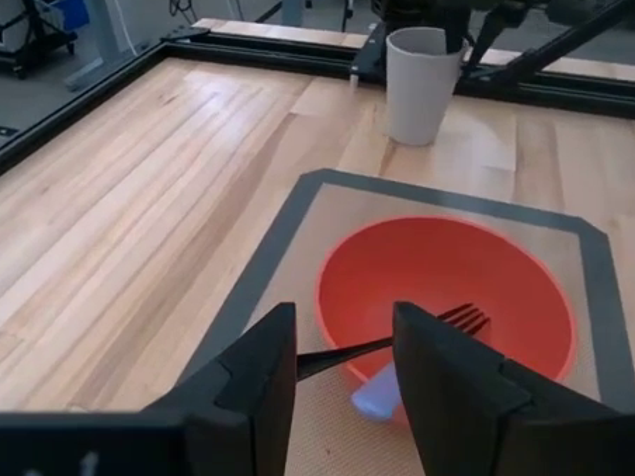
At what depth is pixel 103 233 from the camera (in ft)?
1.366

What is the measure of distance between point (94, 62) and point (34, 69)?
36.0 centimetres

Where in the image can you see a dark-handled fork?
(465, 320)

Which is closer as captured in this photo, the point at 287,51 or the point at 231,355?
the point at 231,355

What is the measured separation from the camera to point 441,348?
78 millimetres

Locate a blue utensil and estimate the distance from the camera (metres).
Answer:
[377,398], 0.199 metres

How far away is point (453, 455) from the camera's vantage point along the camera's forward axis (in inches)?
2.88

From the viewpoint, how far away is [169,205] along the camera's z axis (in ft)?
1.468

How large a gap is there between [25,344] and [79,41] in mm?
3430

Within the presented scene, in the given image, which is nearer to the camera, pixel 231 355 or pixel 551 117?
pixel 231 355

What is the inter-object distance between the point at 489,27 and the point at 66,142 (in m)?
0.476

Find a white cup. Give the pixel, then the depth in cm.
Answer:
(417, 87), 47.5 cm

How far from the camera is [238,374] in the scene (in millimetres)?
70

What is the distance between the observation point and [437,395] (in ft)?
0.256

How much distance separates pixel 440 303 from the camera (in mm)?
343

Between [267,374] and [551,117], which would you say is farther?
[551,117]

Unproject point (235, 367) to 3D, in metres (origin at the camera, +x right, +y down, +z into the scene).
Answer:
(-0.013, 0.021, 0.072)

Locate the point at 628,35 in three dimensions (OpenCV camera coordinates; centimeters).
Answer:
(221.5, -144.1, 329.8)

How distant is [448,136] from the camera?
0.549 meters

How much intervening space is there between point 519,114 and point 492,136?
7.7 cm
